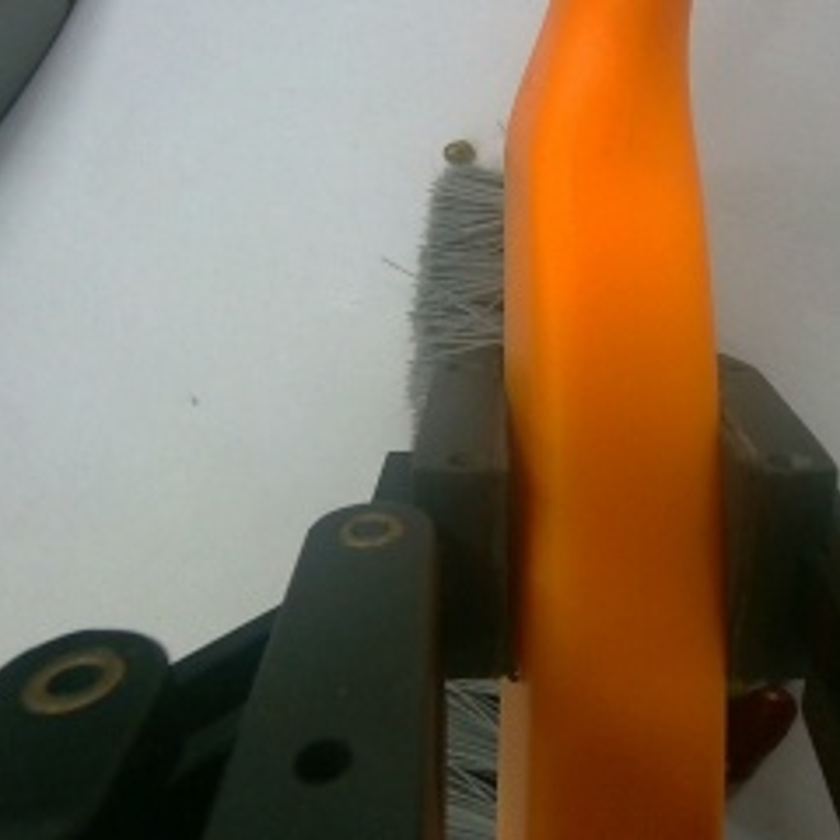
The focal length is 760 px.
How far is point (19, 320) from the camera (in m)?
0.199
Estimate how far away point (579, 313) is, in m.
0.075
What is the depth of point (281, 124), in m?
0.172
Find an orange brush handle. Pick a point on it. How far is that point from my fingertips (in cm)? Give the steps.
Where the fingertips would meet: at (594, 464), depth ≈ 11.2 cm
Orange brush handle: at (614, 712), depth ≈ 7.4 cm
Forward = object depth − fingertip depth = 7.4 − 11.2 = -3.8 cm
Right of the fingertips ≈ -0.1 cm
Down from the fingertips ≈ 2.2 cm
Distance = √(forward² + right² + down²) = √((-3.8)² + (-0.1)² + 2.2²) = 4.4 cm
